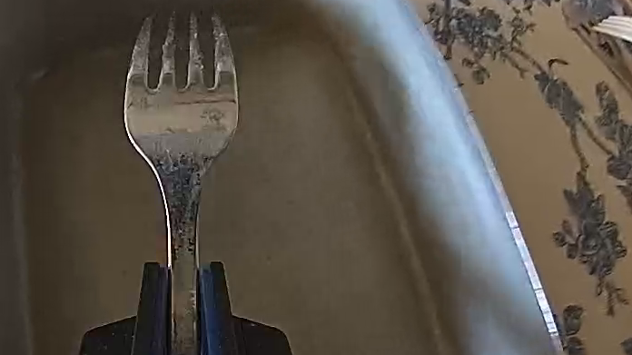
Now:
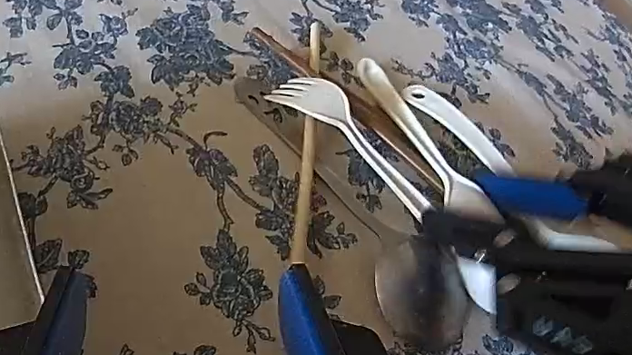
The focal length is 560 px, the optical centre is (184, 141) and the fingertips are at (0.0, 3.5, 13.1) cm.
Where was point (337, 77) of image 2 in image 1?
out of view
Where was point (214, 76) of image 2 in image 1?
out of view
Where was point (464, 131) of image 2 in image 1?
out of view
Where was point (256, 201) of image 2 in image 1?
[604, 145]
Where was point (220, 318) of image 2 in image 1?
[584, 274]
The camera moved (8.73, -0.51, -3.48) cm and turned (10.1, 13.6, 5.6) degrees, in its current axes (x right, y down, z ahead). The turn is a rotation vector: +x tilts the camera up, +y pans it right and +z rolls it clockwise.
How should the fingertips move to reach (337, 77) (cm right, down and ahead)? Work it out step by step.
Same point in image 1: out of view, so can't triangulate
Depth by eye ~ 29.6 cm
Right of the camera ~ 8.3 cm
Down from the camera ~ -3.5 cm
Offset = (right, down, depth) - fingertips = (8.3, -3.5, 29.6) - (0.0, 3.5, 13.1) = (8.3, -7.0, 16.5) cm
If I closed now, would that point be between the fingertips? no
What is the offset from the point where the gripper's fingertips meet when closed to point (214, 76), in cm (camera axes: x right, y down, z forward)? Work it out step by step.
Same point in image 1: out of view, so can't triangulate
Depth by eye ~ 28.7 cm
Right of the camera = (x - centre x) * depth / focal length = (214 - 184) * 28.7 / 560 = 1.5 cm
Down from the camera = (y - centre y) * depth / focal length = (76 - 141) * 28.7 / 560 = -3.3 cm
Offset = (right, down, depth) - fingertips = (1.5, -3.3, 28.7) - (0.0, 3.5, 13.1) = (1.5, -6.8, 15.6) cm
If I closed now, would that point be between the fingertips? no
